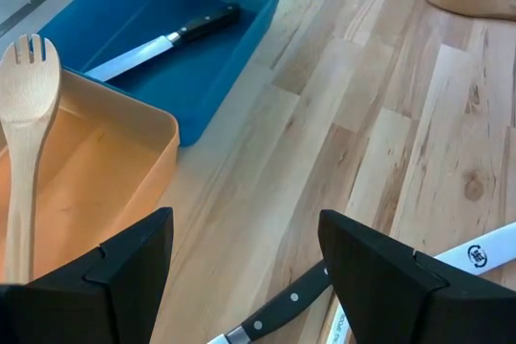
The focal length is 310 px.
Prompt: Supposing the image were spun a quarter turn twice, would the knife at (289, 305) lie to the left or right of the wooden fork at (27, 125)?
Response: left

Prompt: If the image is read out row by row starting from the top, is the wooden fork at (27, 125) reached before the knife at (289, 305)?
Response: yes

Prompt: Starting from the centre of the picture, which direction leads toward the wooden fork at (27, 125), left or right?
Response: left

